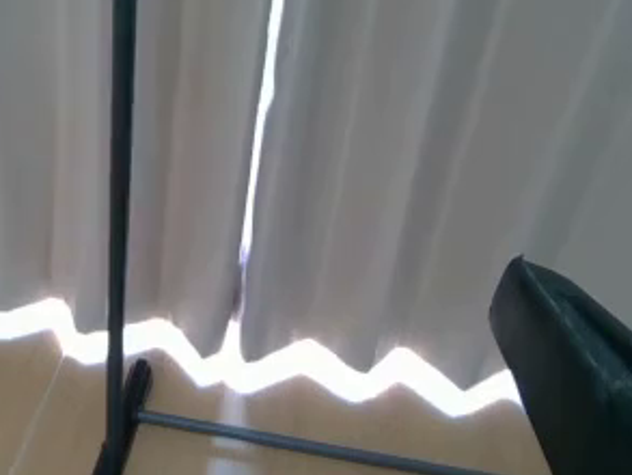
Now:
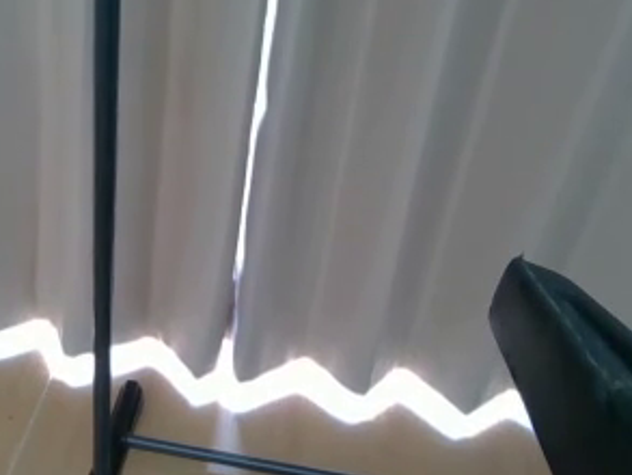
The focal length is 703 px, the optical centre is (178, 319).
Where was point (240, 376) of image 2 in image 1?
[247, 356]
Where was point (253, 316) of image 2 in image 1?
[259, 299]
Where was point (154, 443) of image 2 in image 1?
[163, 417]
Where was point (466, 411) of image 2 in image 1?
[465, 388]
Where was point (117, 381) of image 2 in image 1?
[128, 360]
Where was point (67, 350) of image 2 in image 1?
[81, 328]
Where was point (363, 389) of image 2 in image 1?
[366, 368]
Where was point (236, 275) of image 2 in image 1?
[242, 260]
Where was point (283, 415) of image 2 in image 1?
[288, 394]
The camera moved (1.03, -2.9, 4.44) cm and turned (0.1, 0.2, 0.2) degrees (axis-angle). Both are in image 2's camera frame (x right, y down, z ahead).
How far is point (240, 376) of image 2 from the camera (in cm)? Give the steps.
In image 1: (247, 356)
Lens distortion: small
Without the rotation = (247, 356) rotated by (-0.1, -0.2, -0.2) degrees = (245, 357)
Shift in y = 357 − 376 = -19 px
Pixels from centre = 357 − 319 = 38 px
Depth = (focal length × move down − pixels from centre × move ahead) / shift = (703 × (-2.9) − 38 × 4.44) / (-19) = (-2038.7 − 168.72) / (-19) = -2207.42 / (-19) = 116.2 cm
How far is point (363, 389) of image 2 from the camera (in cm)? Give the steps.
In image 1: (366, 368)
Lens distortion: small
Without the rotation = (366, 368) rotated by (-0.1, -0.2, -0.2) degrees = (364, 369)
Shift in y = 369 − 389 = -20 px
Pixels from centre = 369 − 319 = 50 px
Depth = (focal length × move down − pixels from centre × move ahead) / shift = (703 × (-2.9) − 50 × 4.44) / (-20) = (-2038.7 − 222) / (-20) = -2260.7 / (-20) = 113.0 cm
